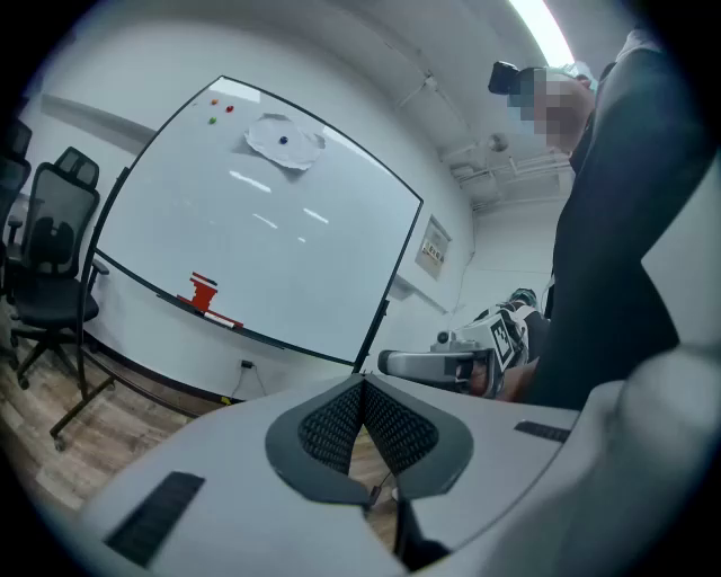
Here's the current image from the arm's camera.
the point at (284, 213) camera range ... 53.7 cm
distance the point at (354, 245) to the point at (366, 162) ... 39.5 cm
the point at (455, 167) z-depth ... 168.8 cm
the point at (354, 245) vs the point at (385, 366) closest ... The point at (385, 366)
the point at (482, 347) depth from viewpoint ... 18.3 cm
